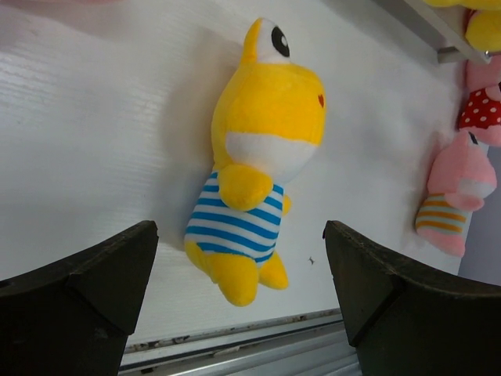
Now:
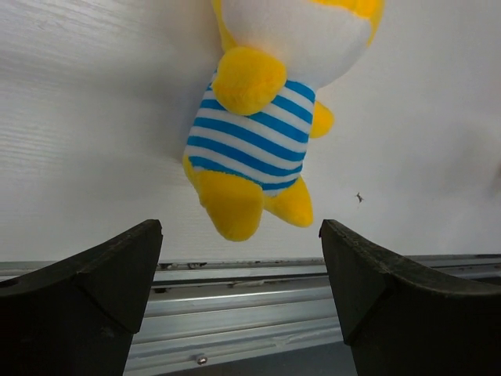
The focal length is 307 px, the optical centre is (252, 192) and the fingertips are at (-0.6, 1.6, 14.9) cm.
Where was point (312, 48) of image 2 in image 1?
[286, 164]
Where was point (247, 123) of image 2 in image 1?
[245, 216]
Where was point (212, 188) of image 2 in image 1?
[223, 267]
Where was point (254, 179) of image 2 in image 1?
[251, 256]
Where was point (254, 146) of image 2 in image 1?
[250, 232]
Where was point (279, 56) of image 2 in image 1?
[264, 171]
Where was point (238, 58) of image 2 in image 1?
[239, 173]
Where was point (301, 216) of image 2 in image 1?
[280, 281]
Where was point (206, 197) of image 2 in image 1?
[218, 274]
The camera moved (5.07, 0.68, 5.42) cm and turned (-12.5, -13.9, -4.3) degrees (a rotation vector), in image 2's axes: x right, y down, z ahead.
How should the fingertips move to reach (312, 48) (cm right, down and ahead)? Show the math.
Match in image 1: (286, 164)
Lens distortion: small
With the camera's turn undone = (286, 164) rotated by (12.5, 13.9, 4.3) degrees = (374, 96)
Parallax in x = 374 − 312 = 62 px
Pixels from centre = 374 − 252 = 122 px
Depth = (focal length × move right − pixels from centre × move ahead) / parallax = (307 × 5.07 − 122 × 5.42) / 62 = (1556.49 − 661.24) / 62 = 895.25 / 62 = 14.4 cm
Right of the camera = (x − centre x) × depth / focal length = (312 − 252) × 14.4 / 307 = 2.8 cm
Down from the camera = (y − centre y) × depth / focal length = (48 − 192) × 14.4 / 307 = -6.8 cm
From the fingertips = (right, down, depth) − fingertips = (2.8, -6.8, 14.4) − (-0.6, 1.6, 14.9) = (3.4, -8.4, -0.5) cm
Between the fingers? no
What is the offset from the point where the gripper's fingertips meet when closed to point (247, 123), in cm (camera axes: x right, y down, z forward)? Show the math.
Match in image 1: (245, 216)
Lens distortion: small
With the camera's turn undone = (245, 216) rotated by (12.5, 13.9, 4.3) degrees = (322, 150)
Parallax in x = 322 − 247 = 75 px
Pixels from centre = 322 − 252 = 70 px
Depth = (focal length × move right − pixels from centre × move ahead) / parallax = (307 × 5.07 − 70 × 5.42) / 75 = (1556.49 − 379.4) / 75 = 1177.09 / 75 = 15.7 cm
Right of the camera = (x − centre x) × depth / focal length = (247 − 252) × 15.7 / 307 = -0.3 cm
Down from the camera = (y − centre y) × depth / focal length = (123 − 192) × 15.7 / 307 = -3.5 cm
From the fingertips = (right, down, depth) − fingertips = (-0.3, -3.5, 15.7) − (-0.6, 1.6, 14.9) = (0.3, -5.1, 0.8) cm
Between the fingers? no
